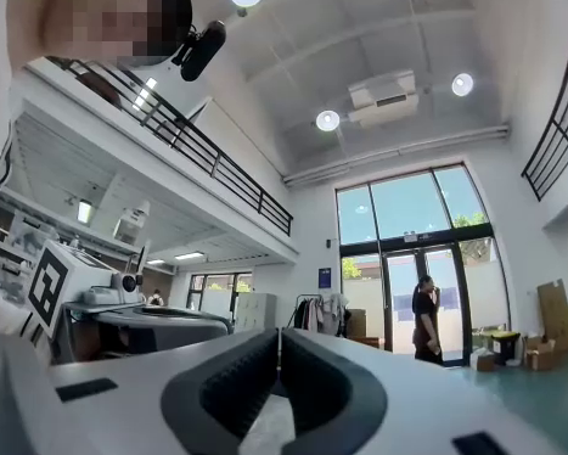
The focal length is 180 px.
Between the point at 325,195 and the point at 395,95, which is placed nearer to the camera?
the point at 395,95

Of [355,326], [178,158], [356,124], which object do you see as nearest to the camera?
[178,158]

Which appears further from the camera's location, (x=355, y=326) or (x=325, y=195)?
(x=325, y=195)

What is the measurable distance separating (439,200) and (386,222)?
4.657ft

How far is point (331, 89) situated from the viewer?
379.7 cm

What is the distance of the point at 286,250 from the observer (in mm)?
4276

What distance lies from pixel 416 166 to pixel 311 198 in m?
2.896

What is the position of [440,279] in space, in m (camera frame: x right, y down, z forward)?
(3.214, 1.014, 3.049)

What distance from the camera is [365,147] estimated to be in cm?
463.3

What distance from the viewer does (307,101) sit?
13.561 feet

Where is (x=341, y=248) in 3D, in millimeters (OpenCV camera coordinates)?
(1375, 504, 4319)

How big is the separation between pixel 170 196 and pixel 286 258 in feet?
9.302

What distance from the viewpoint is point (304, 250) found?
4592 mm

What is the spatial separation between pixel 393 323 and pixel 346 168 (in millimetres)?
3798

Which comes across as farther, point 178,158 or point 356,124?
point 356,124

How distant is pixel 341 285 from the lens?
3895 millimetres

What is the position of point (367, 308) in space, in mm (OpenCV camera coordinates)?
(1790, 1697, 3528)

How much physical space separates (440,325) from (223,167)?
5.242 meters

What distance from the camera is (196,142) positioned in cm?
291.6

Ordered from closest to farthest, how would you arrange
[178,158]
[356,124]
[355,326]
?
[178,158] → [355,326] → [356,124]

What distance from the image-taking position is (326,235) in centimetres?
446.9

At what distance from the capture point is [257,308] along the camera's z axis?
3982mm

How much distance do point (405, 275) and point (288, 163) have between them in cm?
432.5
